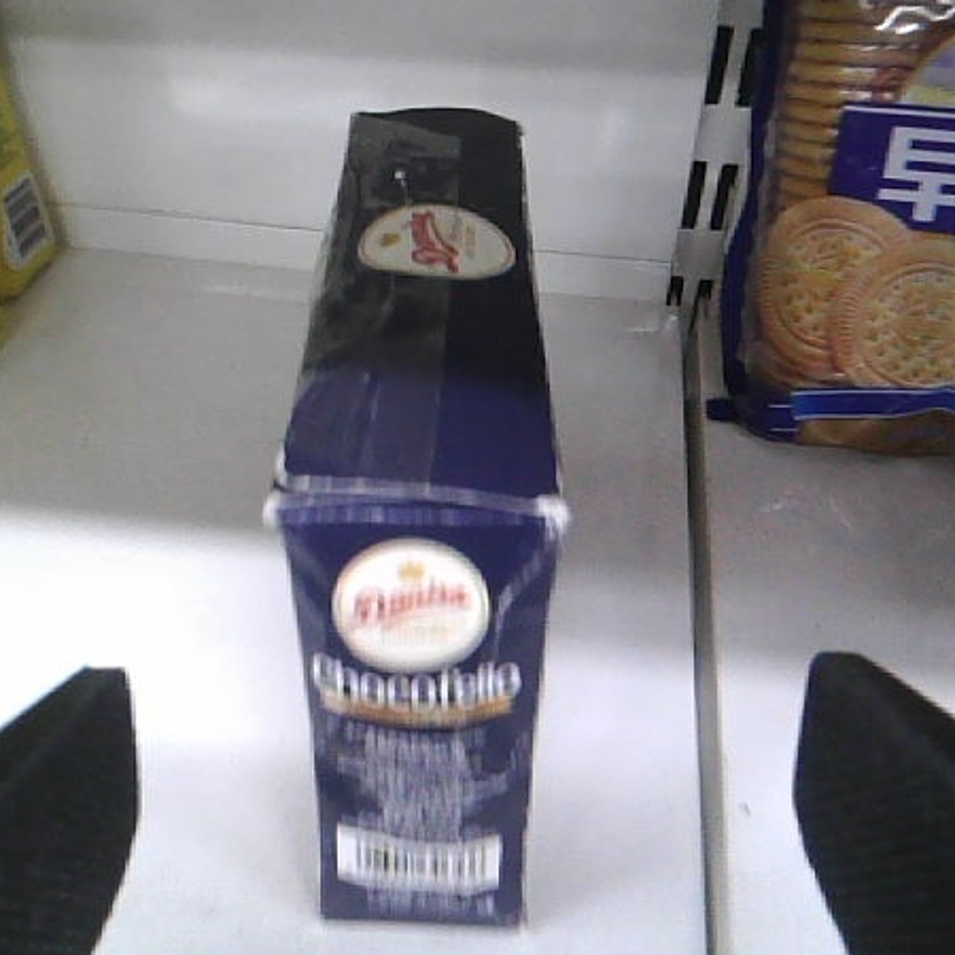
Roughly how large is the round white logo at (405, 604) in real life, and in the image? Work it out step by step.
Actual size: about 2.4 cm
Endpoints: (332, 604), (489, 604)
Size in pixels = 489 - 332 = 157 px
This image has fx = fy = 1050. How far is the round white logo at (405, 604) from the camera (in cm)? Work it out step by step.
Depth = focal length * actual size / size in pixels = 1050 * 2.4 / 157 = 16.1 cm
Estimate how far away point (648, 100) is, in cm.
39.4
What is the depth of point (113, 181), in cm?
44.5
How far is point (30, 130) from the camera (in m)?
0.431
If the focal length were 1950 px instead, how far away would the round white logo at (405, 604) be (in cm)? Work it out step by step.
Depth = focal length * actual size / size in pixels = 1950 * 2.4 / 157 = 29.8 cm
